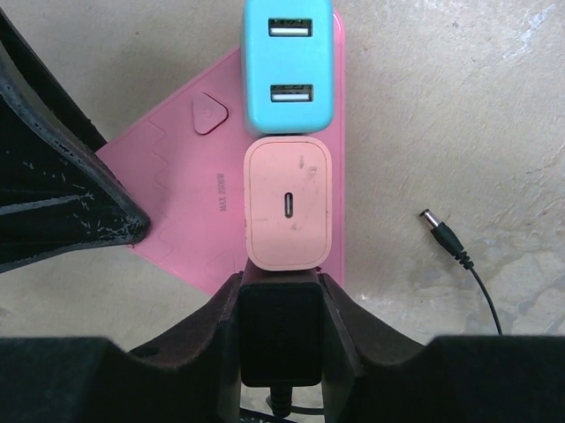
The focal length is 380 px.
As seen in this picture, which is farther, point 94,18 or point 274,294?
point 94,18

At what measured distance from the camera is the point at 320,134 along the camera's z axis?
0.508 ft

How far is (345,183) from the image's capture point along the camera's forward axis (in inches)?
7.61

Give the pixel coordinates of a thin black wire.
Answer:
(440,231)

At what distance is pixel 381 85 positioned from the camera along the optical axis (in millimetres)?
184

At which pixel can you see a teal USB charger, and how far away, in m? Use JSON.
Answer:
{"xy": [287, 62], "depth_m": 0.109}

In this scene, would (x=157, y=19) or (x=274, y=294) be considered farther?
(x=157, y=19)

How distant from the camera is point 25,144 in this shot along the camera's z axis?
10.0 centimetres

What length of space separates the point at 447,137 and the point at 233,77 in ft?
0.350

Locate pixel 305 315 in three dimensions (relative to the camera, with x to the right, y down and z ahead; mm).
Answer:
(7, 32, 117)

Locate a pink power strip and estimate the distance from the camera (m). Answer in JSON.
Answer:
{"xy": [188, 204], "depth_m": 0.157}

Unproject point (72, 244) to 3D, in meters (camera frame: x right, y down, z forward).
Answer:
(-0.072, 0.011, 0.132)

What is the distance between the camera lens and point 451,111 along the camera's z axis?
0.184m

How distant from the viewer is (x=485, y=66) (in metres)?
0.179

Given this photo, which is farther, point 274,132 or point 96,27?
point 96,27

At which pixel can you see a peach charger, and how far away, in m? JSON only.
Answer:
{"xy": [287, 207], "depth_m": 0.120}

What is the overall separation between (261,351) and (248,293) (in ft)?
0.061

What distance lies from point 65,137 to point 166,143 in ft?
0.170

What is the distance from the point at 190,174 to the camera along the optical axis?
15.5 centimetres

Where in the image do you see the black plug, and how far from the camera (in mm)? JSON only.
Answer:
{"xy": [281, 330], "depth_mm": 117}

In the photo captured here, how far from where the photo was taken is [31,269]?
0.705 feet

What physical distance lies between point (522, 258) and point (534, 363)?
0.189 meters
